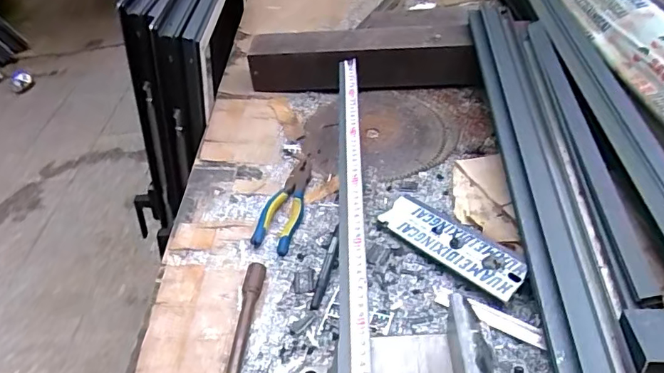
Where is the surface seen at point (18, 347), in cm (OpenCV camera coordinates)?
(-87.0, 44.5, 143.9)

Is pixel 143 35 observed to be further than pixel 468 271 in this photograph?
Yes

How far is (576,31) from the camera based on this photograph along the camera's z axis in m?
0.880

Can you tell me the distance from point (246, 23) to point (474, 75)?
611mm

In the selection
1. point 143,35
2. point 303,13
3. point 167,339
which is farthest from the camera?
point 303,13

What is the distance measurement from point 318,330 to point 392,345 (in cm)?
13.4

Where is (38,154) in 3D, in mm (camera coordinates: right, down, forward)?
(-1202, -130, 2123)

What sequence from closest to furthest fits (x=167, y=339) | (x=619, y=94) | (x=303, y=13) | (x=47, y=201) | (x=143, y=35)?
(x=167, y=339) < (x=619, y=94) < (x=143, y=35) < (x=303, y=13) < (x=47, y=201)

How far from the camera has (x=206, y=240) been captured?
0.715 meters

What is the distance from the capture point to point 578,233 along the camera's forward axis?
614 mm

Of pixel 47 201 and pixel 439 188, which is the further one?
pixel 47 201

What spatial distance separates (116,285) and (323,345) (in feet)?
3.959

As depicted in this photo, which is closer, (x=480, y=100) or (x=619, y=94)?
(x=619, y=94)

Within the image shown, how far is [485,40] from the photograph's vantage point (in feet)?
2.989

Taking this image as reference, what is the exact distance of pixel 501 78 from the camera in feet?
2.840

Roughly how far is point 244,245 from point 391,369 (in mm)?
306

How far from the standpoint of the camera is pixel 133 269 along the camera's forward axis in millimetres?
1628

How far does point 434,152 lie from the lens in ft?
2.753

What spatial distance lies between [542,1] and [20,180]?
194.4 centimetres

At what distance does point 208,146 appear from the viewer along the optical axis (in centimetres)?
86.2

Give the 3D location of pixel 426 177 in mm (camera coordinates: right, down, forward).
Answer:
(146, -14, 800)

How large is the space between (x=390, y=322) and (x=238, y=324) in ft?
0.580

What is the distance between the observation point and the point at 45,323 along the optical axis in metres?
1.504
